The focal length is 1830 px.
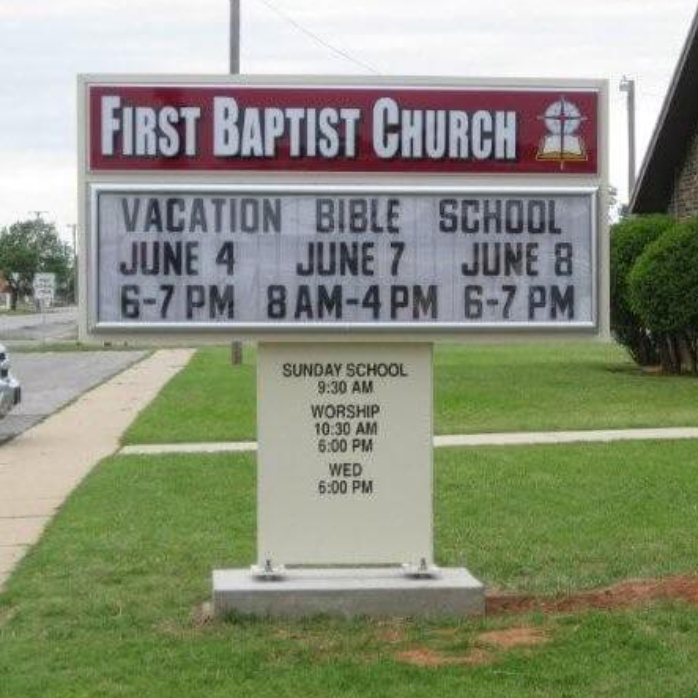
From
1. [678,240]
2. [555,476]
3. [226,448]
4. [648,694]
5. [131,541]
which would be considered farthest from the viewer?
[678,240]

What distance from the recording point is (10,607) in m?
9.82

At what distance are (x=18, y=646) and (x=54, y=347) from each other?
47.0 m

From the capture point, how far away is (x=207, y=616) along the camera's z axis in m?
9.15

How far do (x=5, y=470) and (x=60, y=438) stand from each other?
354 cm

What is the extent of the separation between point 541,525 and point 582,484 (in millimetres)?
2324

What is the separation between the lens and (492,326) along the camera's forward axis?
30.9ft

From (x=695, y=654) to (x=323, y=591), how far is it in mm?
2012

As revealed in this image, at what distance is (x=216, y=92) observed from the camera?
30.7 ft

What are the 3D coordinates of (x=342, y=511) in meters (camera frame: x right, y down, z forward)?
(-0.03, 0.85, 9.56)

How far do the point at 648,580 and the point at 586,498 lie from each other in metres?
3.65

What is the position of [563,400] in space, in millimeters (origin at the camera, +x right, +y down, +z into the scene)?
(3005, 729, 25583)

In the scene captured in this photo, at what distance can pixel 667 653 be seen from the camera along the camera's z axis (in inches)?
315

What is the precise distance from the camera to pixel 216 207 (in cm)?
937

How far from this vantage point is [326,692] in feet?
24.5

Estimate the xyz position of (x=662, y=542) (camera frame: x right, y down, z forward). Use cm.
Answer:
(197, 122, 1145)

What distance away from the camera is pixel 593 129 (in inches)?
377

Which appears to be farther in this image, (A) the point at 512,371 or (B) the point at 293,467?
(A) the point at 512,371

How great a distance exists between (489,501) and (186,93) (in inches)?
208

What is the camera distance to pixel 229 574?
9575mm

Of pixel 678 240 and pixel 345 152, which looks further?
pixel 678 240

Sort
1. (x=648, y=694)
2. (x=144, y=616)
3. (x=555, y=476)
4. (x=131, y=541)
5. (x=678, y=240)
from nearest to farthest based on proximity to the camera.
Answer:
(x=648, y=694), (x=144, y=616), (x=131, y=541), (x=555, y=476), (x=678, y=240)
